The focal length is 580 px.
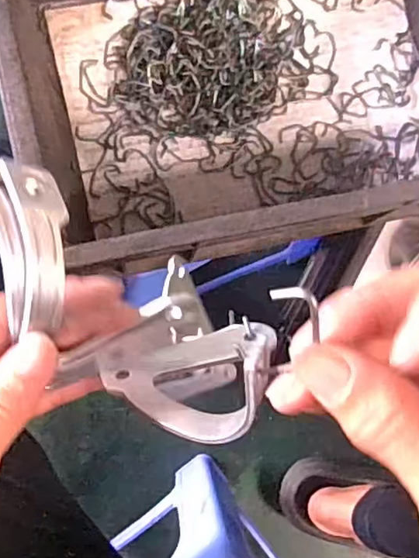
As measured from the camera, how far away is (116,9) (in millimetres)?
480

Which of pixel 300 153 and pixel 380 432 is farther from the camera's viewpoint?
pixel 300 153

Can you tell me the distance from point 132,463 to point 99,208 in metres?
0.357

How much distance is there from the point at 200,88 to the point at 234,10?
0.066m

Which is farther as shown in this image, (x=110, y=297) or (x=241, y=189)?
(x=241, y=189)

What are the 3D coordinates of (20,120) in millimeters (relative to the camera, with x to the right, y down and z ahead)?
(-115, -95, 358)

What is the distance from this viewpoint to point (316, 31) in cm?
50.2

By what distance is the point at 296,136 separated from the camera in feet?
1.618

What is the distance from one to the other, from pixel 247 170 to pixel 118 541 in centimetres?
42.1

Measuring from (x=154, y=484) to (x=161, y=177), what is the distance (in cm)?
38.7

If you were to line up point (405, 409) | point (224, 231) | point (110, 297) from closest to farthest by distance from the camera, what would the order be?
point (405, 409), point (110, 297), point (224, 231)

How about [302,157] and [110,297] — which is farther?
[302,157]

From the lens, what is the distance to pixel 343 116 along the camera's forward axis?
1.631ft

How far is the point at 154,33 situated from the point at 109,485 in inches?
19.40

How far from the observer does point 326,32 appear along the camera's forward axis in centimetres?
50.3

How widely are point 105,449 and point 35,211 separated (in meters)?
0.565

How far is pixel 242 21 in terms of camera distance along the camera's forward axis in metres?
0.479

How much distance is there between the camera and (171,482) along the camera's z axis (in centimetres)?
67.7

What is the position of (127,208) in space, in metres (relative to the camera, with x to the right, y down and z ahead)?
(-0.066, -0.055, 0.470)

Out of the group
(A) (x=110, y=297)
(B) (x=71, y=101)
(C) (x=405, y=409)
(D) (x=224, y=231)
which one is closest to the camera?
(C) (x=405, y=409)

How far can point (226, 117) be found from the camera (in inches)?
19.05

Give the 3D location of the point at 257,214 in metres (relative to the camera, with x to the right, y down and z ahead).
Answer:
(0.030, -0.039, 0.367)

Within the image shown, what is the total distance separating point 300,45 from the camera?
1.639ft
